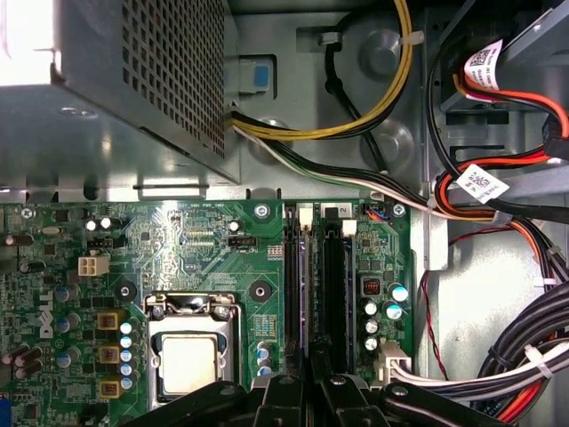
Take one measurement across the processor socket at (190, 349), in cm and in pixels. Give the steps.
Physical span ≈ 4.9 cm
Edge pixels: (147, 351), (240, 347)
Span in the image = sqrt((240 - 147)^2 + (351 - 347)^2) = 93 px
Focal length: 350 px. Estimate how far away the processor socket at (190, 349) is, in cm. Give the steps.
Depth = focal length * physical span / span in the image = 350 * 4.9 / 93 = 18.4 cm
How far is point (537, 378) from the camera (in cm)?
12.8
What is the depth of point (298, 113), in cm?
19.9
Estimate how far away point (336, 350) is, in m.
0.172
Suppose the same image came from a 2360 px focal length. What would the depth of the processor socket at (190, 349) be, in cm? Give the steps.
Depth = focal length * physical span / span in the image = 2360 * 4.9 / 93 = 124.3 cm
